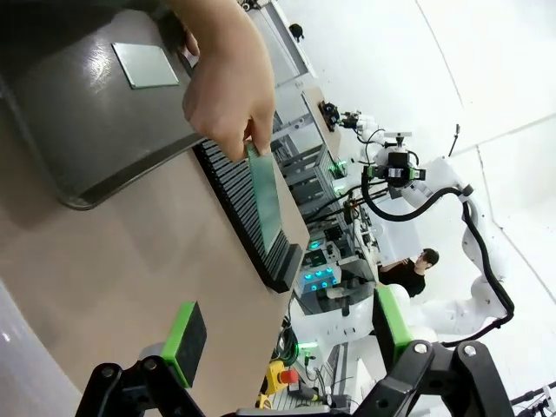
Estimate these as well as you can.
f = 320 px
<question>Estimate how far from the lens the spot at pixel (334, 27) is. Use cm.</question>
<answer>352.8</answer>
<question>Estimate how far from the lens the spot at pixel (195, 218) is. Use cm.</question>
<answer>53.8</answer>
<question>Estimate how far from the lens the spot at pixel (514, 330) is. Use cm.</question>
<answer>241.0</answer>
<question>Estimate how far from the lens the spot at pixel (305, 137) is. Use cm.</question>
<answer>382.3</answer>
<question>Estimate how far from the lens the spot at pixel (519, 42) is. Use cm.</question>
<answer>288.9</answer>
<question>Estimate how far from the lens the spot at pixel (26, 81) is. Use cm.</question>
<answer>25.9</answer>
